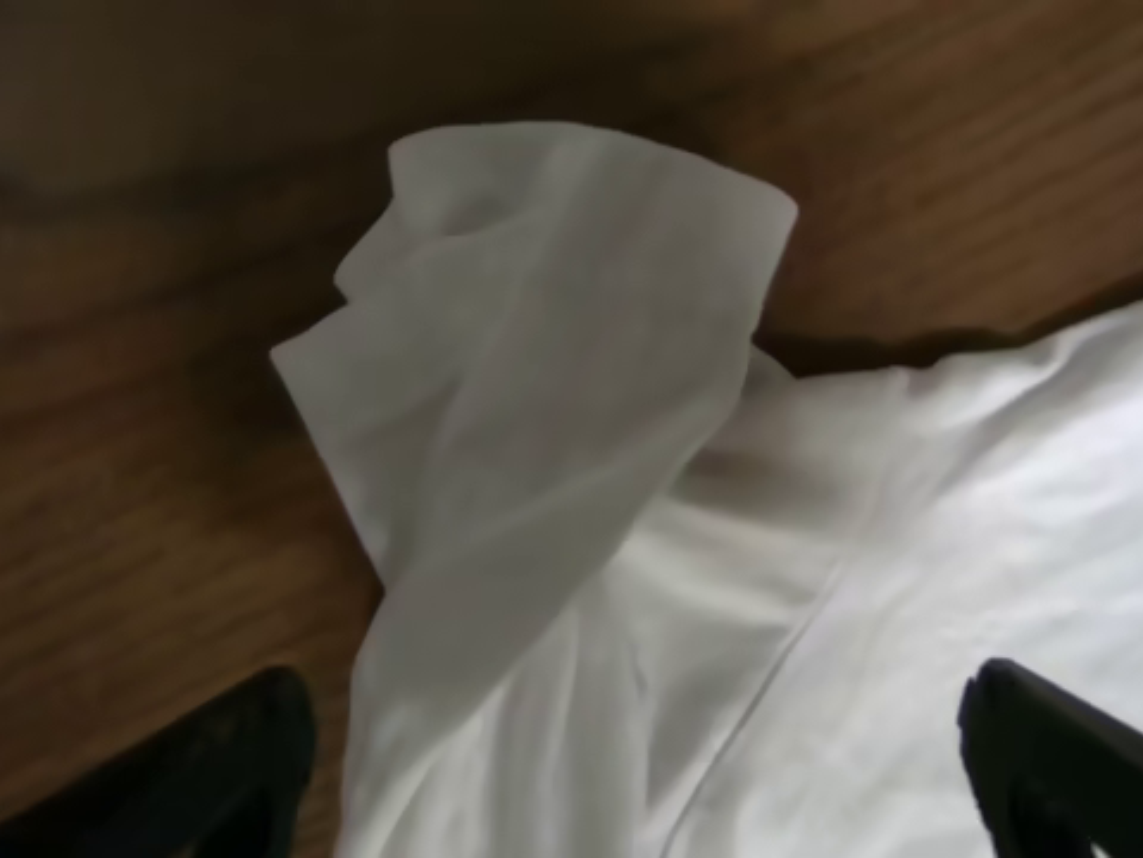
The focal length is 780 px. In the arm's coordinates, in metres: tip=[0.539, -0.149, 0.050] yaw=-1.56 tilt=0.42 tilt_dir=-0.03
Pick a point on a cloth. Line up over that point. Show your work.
Cloth: pixel (715, 556)
Where the gripper would land: (627, 595)
Offset right in the image ≈ 0.016 m
Offset up in the image ≈ 0.008 m
Image right, in the arm's axes = (cos(yaw), sin(yaw)) = (cos(-1.56), sin(-1.56)) = (0.011, -1.000)
Image up, in the arm's axes = (-sin(yaw), cos(yaw)) = (1.000, 0.011)
Move = offset right × image right + offset up × image up = 0.016 × (0.011, -1.000) + 0.008 × (1.000, 0.011) = (0.008, -0.016) m
Target = tip + move = (0.539, -0.149) + (0.008, -0.016) = (0.547, -0.165) m
Length of the move = √(0.008² + (-0.016)²) = 0.018 m
Already lined up (within 0.02 m)? 0.018 < 0.02, so yes
